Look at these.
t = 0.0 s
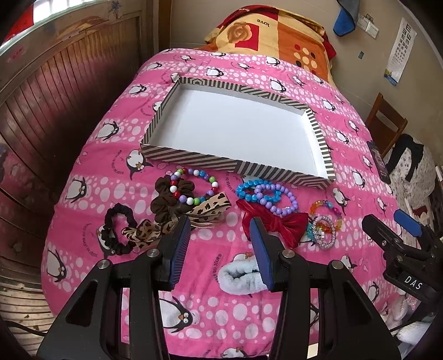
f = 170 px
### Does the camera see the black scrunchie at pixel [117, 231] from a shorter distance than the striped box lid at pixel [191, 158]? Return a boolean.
True

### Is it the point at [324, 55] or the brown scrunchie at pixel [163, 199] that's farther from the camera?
The point at [324, 55]

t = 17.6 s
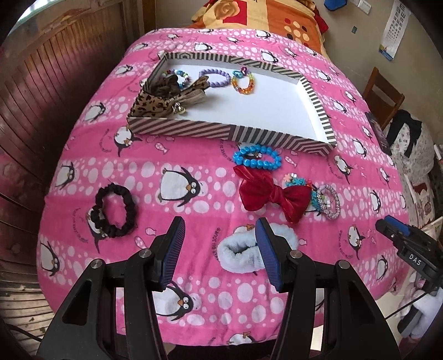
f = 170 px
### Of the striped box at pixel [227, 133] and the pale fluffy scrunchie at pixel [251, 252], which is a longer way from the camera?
The striped box

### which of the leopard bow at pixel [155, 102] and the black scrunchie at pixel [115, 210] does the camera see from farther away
The leopard bow

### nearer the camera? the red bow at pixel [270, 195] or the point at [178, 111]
The red bow at pixel [270, 195]

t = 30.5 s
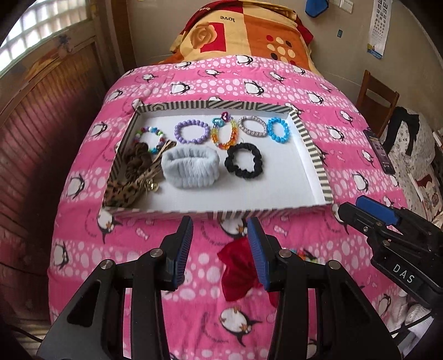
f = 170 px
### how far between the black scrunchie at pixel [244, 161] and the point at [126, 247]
8.8 inches

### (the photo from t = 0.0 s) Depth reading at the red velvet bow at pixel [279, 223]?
8.5 inches

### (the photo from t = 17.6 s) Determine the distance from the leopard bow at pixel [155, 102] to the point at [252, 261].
9.2 inches

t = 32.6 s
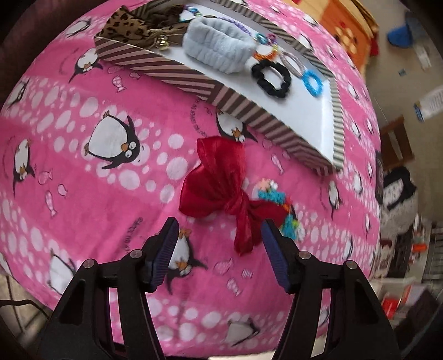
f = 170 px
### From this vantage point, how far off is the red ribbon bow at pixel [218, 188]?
5.3 inches

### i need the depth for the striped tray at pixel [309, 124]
8.6 inches

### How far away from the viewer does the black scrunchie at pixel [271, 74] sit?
8.0 inches

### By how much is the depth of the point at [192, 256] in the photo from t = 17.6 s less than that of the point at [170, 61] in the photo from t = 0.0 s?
9.7 inches

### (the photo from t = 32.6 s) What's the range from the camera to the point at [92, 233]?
4.2 inches

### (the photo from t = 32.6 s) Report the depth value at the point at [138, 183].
5.1 inches

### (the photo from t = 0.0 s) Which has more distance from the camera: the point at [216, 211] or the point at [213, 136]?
The point at [213, 136]

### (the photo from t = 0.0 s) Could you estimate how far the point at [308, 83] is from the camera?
18.5 inches

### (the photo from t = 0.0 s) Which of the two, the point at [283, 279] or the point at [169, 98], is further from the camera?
The point at [169, 98]

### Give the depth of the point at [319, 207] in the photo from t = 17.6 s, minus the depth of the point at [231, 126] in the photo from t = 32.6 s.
1.7 inches

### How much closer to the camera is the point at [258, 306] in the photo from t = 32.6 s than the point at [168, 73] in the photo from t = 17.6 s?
5.9 inches

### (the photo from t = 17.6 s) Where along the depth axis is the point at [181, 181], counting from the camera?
8.3 inches

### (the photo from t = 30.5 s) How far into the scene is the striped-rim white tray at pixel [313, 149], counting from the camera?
10.4 inches

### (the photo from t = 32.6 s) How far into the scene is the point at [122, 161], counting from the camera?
5.0 inches

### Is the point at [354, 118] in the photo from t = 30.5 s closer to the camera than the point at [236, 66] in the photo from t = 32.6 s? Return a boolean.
False

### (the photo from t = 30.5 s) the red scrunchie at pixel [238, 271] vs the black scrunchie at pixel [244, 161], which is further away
The black scrunchie

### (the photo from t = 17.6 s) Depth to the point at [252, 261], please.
5.8 inches

